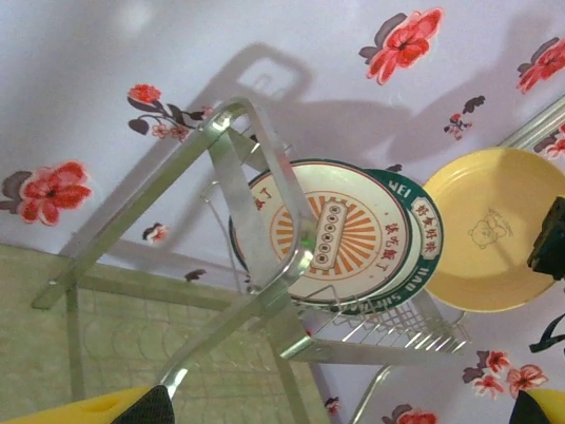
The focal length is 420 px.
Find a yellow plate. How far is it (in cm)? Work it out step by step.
Position in the image: (495, 194)
Edge pixels: (498, 148), (501, 310)
Apparent span = √((501 - 498)² + (310 - 148)²) = 162 px
Real span ≈ 19.5 cm
Depth = focal length · real span / apparent span = 420 · 19.5 / 162 = 50.6 cm
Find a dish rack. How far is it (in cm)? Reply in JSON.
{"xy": [228, 352], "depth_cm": 75.2}
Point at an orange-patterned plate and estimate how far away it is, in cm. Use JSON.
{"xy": [356, 261], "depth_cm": 40.3}
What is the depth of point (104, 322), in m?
0.566
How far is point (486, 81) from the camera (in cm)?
66.6
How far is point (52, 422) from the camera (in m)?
0.072
